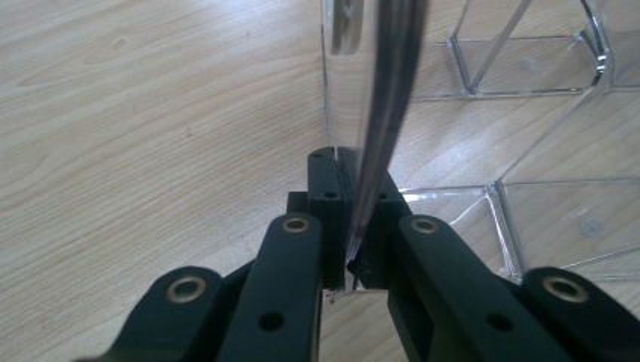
1. Not the pixel distance, the real one: how far is the surface at x=584, y=133 from the surface at x=110, y=216?
A) 15.2 centimeters
B) 66.4 centimeters
C) 24.8 centimeters
D) 40.6 centimeters
C) 24.8 centimeters
2. i need the depth for the surface at x=584, y=133
A) 35.1 centimeters
B) 8.5 centimeters
C) 17.3 centimeters
D) 4.2 centimeters
C) 17.3 centimeters
3. What's the z-distance of the surface at x=30, y=331 from the camera?
A) 8.5 centimeters
B) 37.1 centimeters
C) 22.7 centimeters
D) 13.9 centimeters
D) 13.9 centimeters
4. Tell me the distance from the camera to the surface at x=110, y=216.
A) 16.0 centimeters
B) 28.3 centimeters
C) 9.0 centimeters
D) 50.1 centimeters
A) 16.0 centimeters
5. what is distance of the surface at x=275, y=86 to the camera
A) 19.1 centimeters
B) 12.3 centimeters
A) 19.1 centimeters
6. distance from camera to the surface at x=46, y=303?
A) 25.8 centimeters
B) 14.3 centimeters
C) 46.5 centimeters
D) 8.0 centimeters
B) 14.3 centimeters
7. Compute the depth of the surface at x=40, y=234 in camera coordinates.
A) 9.3 centimeters
B) 15.7 centimeters
B) 15.7 centimeters
